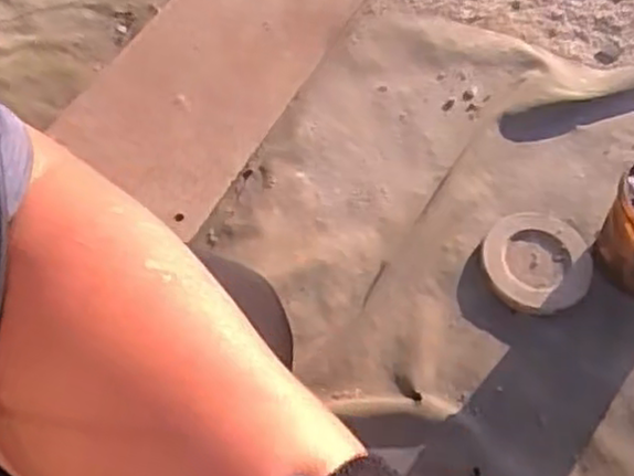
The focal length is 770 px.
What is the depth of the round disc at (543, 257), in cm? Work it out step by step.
Opposite edges: (481, 264), (593, 264)
Actual span ≈ 13.0 cm
Span in the image = 593 - 481 = 112 px
Distance = focal length * actual span / span in the image = 770 * 13.0 / 112 = 89.4 cm
